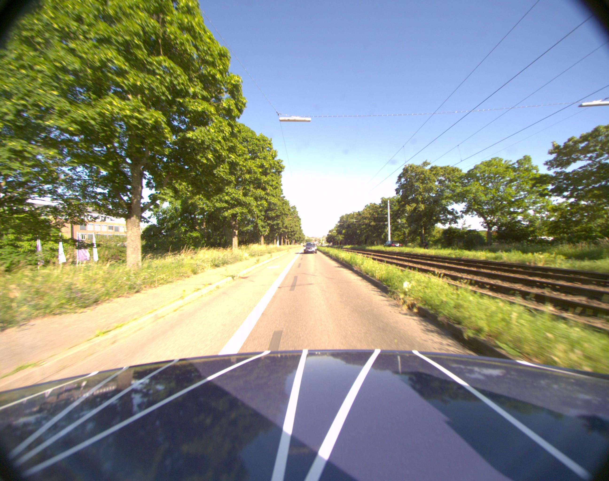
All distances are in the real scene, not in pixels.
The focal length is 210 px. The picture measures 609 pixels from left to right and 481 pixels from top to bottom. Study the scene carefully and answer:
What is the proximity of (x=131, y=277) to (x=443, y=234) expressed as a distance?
42.3 metres

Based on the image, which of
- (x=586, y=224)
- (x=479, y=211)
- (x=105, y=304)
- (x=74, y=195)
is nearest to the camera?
(x=105, y=304)

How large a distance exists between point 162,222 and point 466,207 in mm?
38799

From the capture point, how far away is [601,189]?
1466cm

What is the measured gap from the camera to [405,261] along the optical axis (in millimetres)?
13433

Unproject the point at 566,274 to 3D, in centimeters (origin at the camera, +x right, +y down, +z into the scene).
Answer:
(919, 112, 753)

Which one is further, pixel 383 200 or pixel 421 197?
pixel 383 200

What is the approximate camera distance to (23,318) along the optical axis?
4.21 metres

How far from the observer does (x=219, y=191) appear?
10.3m

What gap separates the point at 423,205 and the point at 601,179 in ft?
48.5

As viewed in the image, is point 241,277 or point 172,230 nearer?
point 241,277

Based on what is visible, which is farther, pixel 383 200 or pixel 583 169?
pixel 383 200

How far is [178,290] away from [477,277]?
1057 cm

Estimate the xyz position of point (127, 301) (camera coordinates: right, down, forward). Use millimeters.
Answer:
(-4892, 1614, 5883)

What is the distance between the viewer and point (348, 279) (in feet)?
29.9

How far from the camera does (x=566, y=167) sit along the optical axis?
19.2 metres

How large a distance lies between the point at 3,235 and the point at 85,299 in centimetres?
723

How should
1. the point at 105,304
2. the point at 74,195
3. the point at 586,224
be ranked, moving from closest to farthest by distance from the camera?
the point at 105,304 < the point at 74,195 < the point at 586,224

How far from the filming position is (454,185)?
89.2 ft

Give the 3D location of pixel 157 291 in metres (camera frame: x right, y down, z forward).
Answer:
(-4.95, 1.63, 7.15)

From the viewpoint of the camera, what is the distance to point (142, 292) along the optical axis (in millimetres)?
6923

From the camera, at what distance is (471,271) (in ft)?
31.1

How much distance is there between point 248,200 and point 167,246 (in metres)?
9.50
